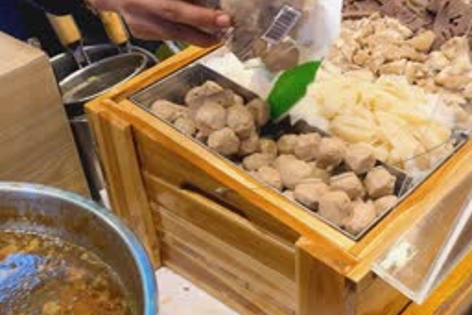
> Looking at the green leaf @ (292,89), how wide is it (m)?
Maybe 0.033 m.
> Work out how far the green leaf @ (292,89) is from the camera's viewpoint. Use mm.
I'd say 1109 mm.
